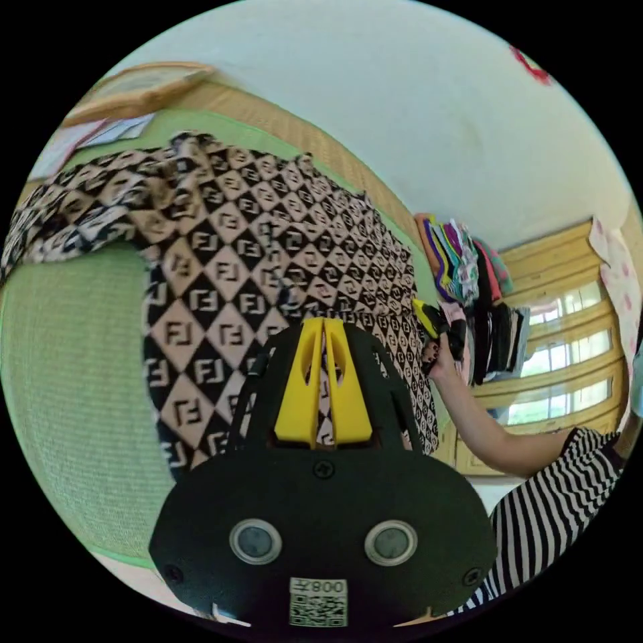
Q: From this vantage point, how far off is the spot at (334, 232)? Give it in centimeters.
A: Maybe 30.4 cm.
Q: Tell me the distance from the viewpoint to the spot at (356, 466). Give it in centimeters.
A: I'd say 4.7 cm.
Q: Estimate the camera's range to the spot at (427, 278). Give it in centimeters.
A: Looks like 68.9 cm.
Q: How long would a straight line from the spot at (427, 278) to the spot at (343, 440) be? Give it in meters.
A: roughly 0.786 m
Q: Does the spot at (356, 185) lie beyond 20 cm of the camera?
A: yes
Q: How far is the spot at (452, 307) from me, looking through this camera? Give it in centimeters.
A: 76.7 cm, roughly.
